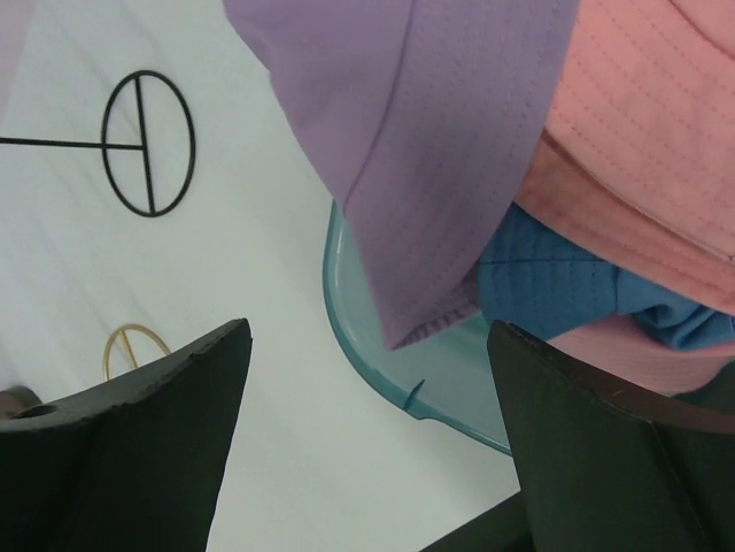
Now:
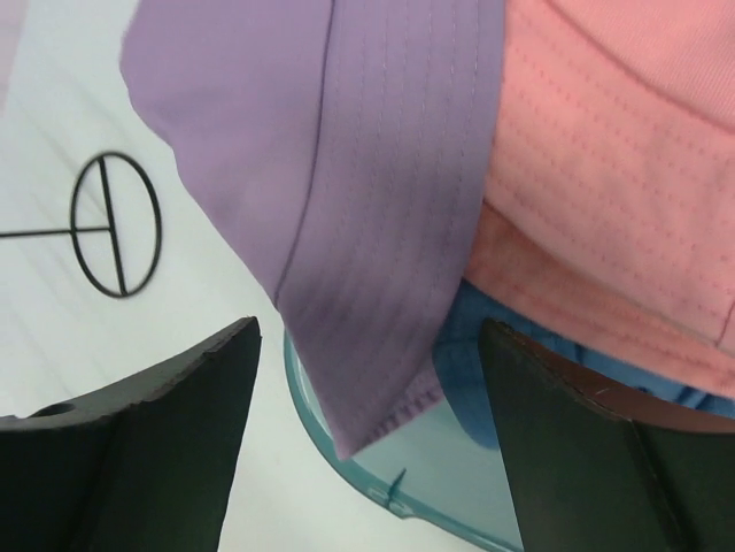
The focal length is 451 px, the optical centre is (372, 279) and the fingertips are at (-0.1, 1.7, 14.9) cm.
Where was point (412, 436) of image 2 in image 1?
[434, 351]
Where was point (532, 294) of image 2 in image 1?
[573, 219]
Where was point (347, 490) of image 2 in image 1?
[368, 393]
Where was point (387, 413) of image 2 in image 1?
[421, 322]
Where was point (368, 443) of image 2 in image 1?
[402, 345]
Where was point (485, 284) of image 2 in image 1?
[532, 208]
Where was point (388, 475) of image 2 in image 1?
[408, 383]
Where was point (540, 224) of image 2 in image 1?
[592, 155]
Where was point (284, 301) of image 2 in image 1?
[352, 208]
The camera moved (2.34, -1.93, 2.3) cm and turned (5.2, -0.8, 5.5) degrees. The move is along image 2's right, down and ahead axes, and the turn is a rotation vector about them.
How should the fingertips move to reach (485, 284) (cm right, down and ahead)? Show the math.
Same point in image 1: (532, 208)
Lens distortion: small
Without the rotation = (532, 208) rotated by (-5.2, 0.8, -5.5) degrees = (532, 234)
Disparity in y = 234 - 284 = -50 px
Pixels from centre = 234 - 279 = -45 px
Depth = (focal length × move down - pixels from centre × move ahead) / disparity = (451 × (-1.93) - (-45) × 2.3) / (-50) = (-870.43 - (-103.5)) / (-50) = -766.93 / (-50) = 15.3 cm
Right of the camera = (x - centre x) × depth / focal length = (485 - 372) × 15.3 / 451 = 3.8 cm
Down from the camera = (y - centre y) × depth / focal length = (284 - 279) × 15.3 / 451 = 0.2 cm
From the fingertips = (right, down, depth) - fingertips = (3.8, 0.2, 15.3) - (-0.1, 1.7, 14.9) = (3.9, -1.5, 0.4) cm
Between the fingers? maybe
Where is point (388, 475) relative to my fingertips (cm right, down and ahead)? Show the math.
Same point in image 1: (408, 383)
Lens distortion: small
Without the rotation = (408, 383) rotated by (-5.2, 0.8, -5.5) degrees = (427, 423)
Disparity in y = 423 - 475 = -52 px
Pixels from centre = 423 - 279 = 144 px
Depth = (focal length × move down - pixels from centre × move ahead) / disparity = (451 × (-1.93) - 144 × 2.3) / (-52) = (-870.43 - 331.2) / (-52) = -1201.63 / (-52) = 23.1 cm
Right of the camera = (x - centre x) × depth / focal length = (388 - 372) × 23.1 / 451 = 0.8 cm
Down from the camera = (y - centre y) × depth / focal length = (475 - 279) × 23.1 / 451 = 10.0 cm
From the fingertips = (right, down, depth) - fingertips = (0.8, 10.0, 23.1) - (-0.1, 1.7, 14.9) = (0.9, 8.3, 8.2) cm
Between the fingers? no
